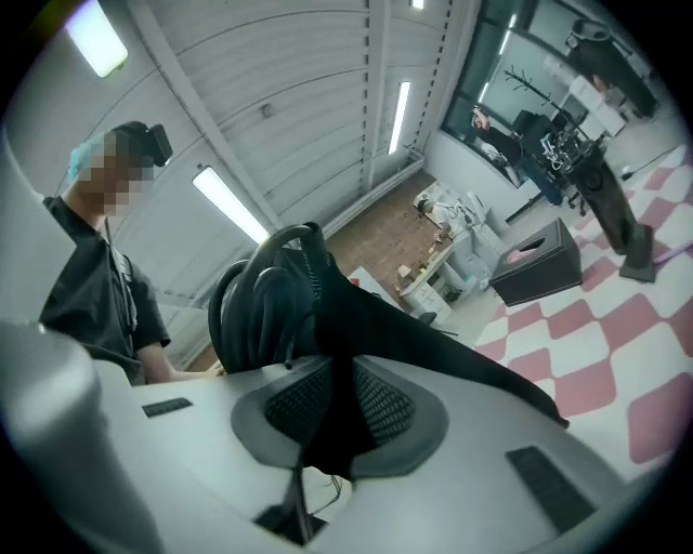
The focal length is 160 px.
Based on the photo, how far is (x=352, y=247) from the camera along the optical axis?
3.322 meters

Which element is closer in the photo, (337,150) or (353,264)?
(337,150)

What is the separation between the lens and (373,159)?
254.4 cm

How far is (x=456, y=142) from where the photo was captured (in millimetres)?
2519

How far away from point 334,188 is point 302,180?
0.779m

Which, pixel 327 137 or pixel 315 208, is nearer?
pixel 327 137

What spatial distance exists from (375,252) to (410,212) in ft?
4.325

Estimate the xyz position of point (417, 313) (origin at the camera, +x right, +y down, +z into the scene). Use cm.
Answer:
(129.2, 67.1, 270.7)

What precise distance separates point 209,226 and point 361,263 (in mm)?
2575

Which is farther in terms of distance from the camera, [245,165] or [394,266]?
[394,266]

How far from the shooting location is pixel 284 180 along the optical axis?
199.4 centimetres

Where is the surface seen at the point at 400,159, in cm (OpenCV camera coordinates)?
(134.0, -277.6, 333.4)

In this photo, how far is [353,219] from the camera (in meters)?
3.495

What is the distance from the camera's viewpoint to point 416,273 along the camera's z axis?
9.859 ft

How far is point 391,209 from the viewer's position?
3.483m

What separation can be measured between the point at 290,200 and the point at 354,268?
66.67 inches

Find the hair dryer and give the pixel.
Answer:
(253, 314)

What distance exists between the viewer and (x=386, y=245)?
3278 millimetres
